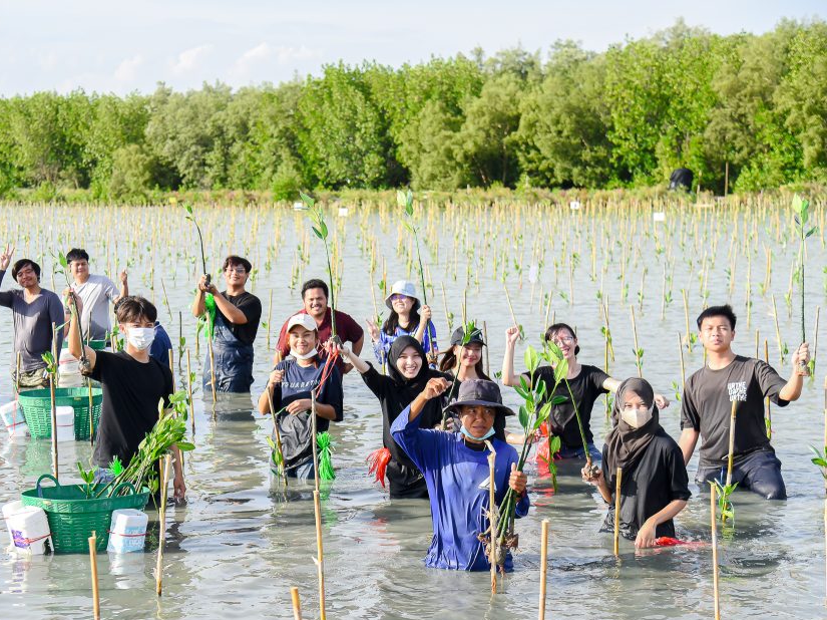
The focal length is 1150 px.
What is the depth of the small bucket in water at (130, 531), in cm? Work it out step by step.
Edge pixels: (127, 508), (127, 553)
Physical size: about 27.5 cm
Apparent size = 553 - 508 = 45 px
Distance = focal length * physical size / apparent size = 1150 * 27.5 / 45 = 702.8 cm
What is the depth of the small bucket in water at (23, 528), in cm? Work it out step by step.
Edge pixels: (20, 501), (20, 555)
Physical size: about 33.0 cm
Apparent size = 555 - 501 = 54 px
Distance = focal length * physical size / apparent size = 1150 * 33.0 / 54 = 702.8 cm
